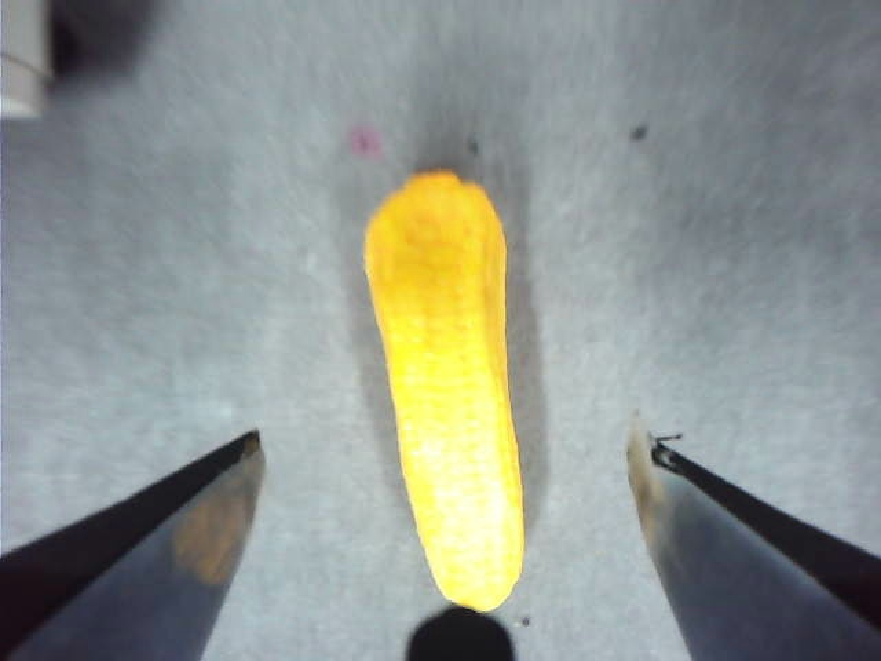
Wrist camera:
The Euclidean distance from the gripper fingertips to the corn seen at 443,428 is 4.1 centimetres.
